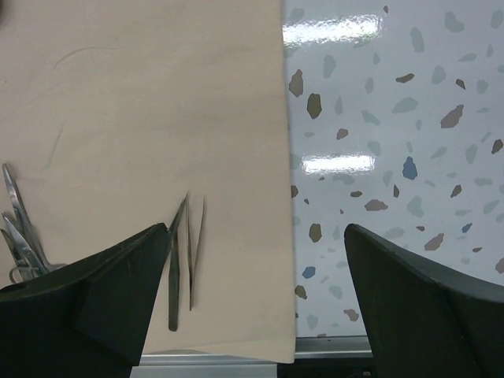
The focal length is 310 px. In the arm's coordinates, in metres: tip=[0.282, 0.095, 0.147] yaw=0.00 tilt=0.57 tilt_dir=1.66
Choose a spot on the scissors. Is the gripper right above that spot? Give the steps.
Scissors: pixel (20, 235)
Spot straight below the gripper: (265, 168)
Gap right in the image ≈ -0.249 m
Gap up in the image ≈ -0.073 m
Image right, in the arm's axes = (cos(yaw), sin(yaw)) = (cos(0.00), sin(0.00)) = (1.000, 0.000)
Image up, in the arm's axes = (-sin(yaw), cos(yaw)) = (0.000, 1.000)
Move = gap right · image right + gap up · image up = -0.249 · (1.000, 0.000) + (-0.073) · (0.000, 1.000) = (-0.249, -0.073) m
New position = tip + move = (0.282, 0.095) + (-0.249, -0.073) = (0.033, 0.022) m
Distance to move = √((-0.249)² + (-0.073)²) = 0.259 m
Lined up (within 0.02 m)? 0.259 ≥ 0.02, so no
